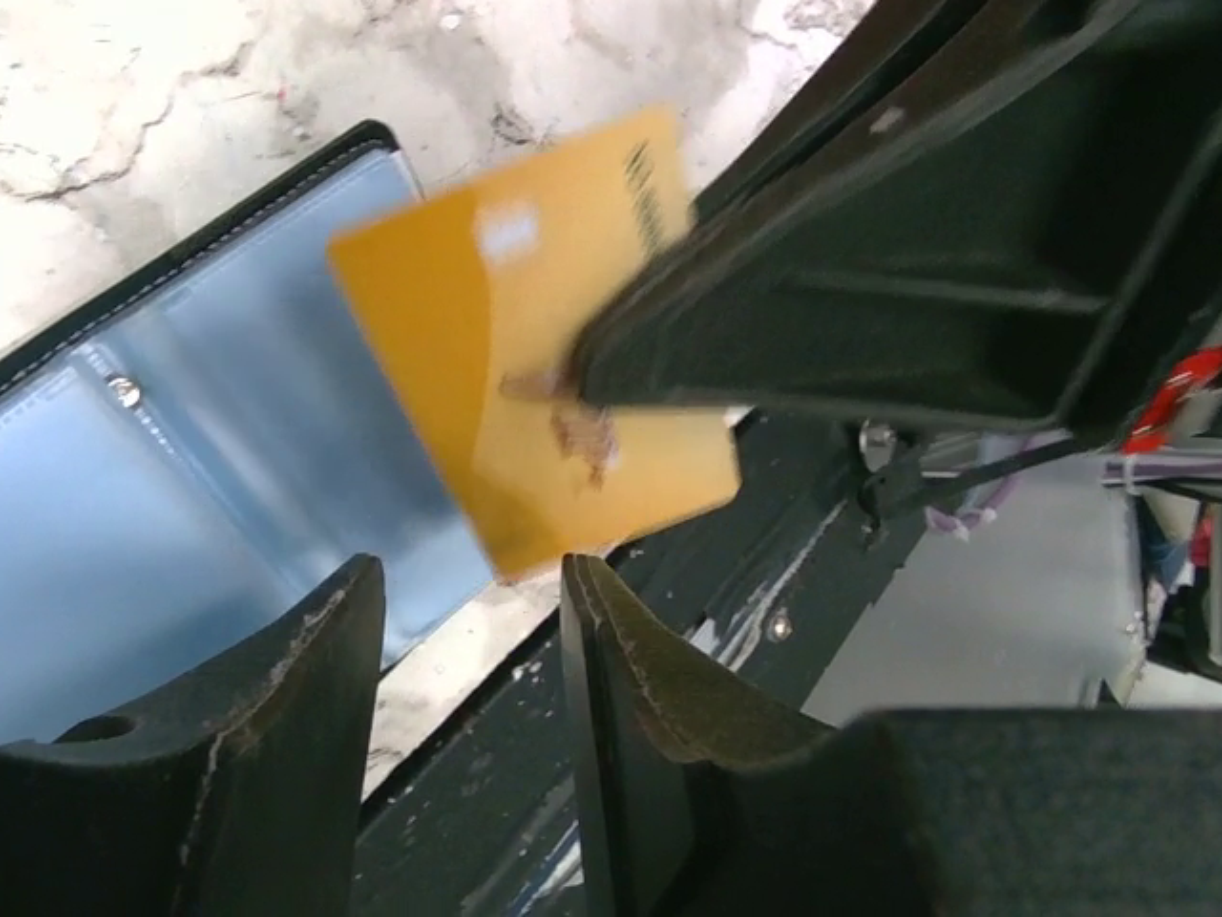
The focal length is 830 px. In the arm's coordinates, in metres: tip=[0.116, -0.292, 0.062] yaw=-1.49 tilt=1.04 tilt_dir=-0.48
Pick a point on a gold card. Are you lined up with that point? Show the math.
Gold card: pixel (476, 277)
Going straight down, the gripper lands at: (330, 542)
Error right in the image ≈ -0.009 m (measured parallel to the ground, though from here the point appears right of the landing spot)
Error up in the image ≈ 0.050 m
Image right, in the arm's axes = (cos(yaw), sin(yaw)) = (cos(-1.49), sin(-1.49)) = (0.081, -0.997)
Image up, in the arm's axes = (-sin(yaw), cos(yaw)) = (0.997, 0.081)
Move = error right × image right + error up × image up = -0.009 × (0.081, -0.997) + 0.050 × (0.997, 0.081) = (0.049, 0.013) m
Goal = tip + move = (0.116, -0.292) + (0.049, 0.013) = (0.165, -0.279) m
Length of the move = √(0.049² + 0.013²) = 0.051 m
Lined up (within 0.02 m)? 0.051 ≥ 0.02, so no
